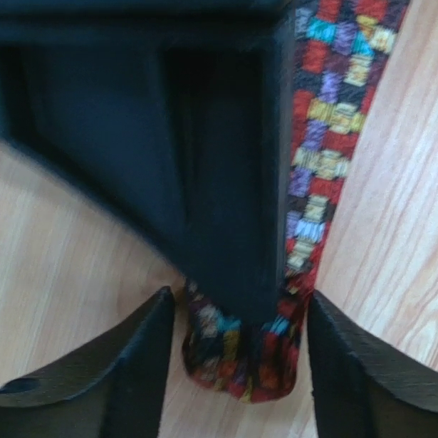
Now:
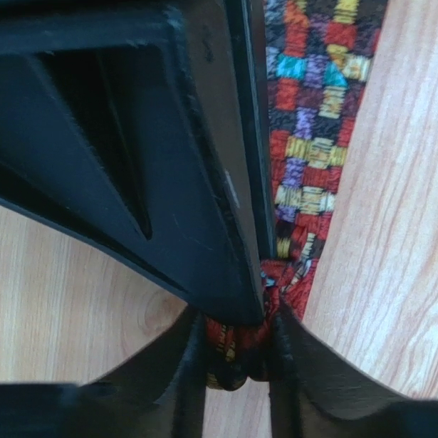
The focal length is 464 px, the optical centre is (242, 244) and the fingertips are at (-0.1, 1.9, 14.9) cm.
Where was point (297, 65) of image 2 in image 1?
[327, 30]
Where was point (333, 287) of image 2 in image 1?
[338, 270]
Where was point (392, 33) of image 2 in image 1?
[420, 36]
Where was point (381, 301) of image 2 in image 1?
[383, 291]
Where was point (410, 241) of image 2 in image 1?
[417, 235]
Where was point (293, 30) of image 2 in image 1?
out of view
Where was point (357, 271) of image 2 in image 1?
[363, 258]
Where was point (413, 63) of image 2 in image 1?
[436, 66]
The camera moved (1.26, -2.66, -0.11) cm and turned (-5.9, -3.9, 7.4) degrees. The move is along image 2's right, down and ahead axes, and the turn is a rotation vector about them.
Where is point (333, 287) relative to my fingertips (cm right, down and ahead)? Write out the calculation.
In image 1: (338, 270)
Lens distortion: small
Corrected for the turn = (338, 270) rotated by (5.9, 3.9, -7.4) degrees = (371, 207)
Shift in y = 207 - 287 = -80 px
Pixels from centre = 207 - 244 = -37 px
Depth = (focal length × move down - pixels from centre × move ahead) / shift = (464 × (-2.66) - (-37) × (-0.11)) / (-80) = (-1234.24 - 4.07) / (-80) = -1238.31 / (-80) = 15.5 cm
Right of the camera = (x - centre x) × depth / focal length = (333 - 242) × 15.5 / 464 = 3.0 cm
Down from the camera = (y - centre y) × depth / focal length = (287 - 244) × 15.5 / 464 = 1.4 cm
From the fingertips = (right, down, depth) - fingertips = (3.0, 1.4, 15.5) - (-0.1, 1.9, 14.9) = (3.1, -0.5, 0.6) cm
Between the fingers? maybe
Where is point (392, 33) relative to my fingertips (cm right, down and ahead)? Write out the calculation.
In image 1: (420, 36)
Lens distortion: small
Corrected for the turn = (420, 36) rotated by (5.9, 3.9, -7.4) degrees = (434, -57)
Shift in y = -57 - 33 = -90 px
Pixels from centre = -57 - 244 = -301 px
Depth = (focal length × move down - pixels from centre × move ahead) / shift = (464 × (-2.66) - (-301) × (-0.11)) / (-90) = (-1234.24 - 33.11) / (-90) = -1267.35 / (-90) = 14.1 cm
Right of the camera = (x - centre x) × depth / focal length = (392 - 242) × 14.1 / 464 = 4.6 cm
Down from the camera = (y - centre y) × depth / focal length = (33 - 244) × 14.1 / 464 = -6.4 cm
From the fingertips = (right, down, depth) - fingertips = (4.6, -6.4, 14.1) - (-0.1, 1.9, 14.9) = (4.7, -8.3, -0.8) cm
Between the fingers? no
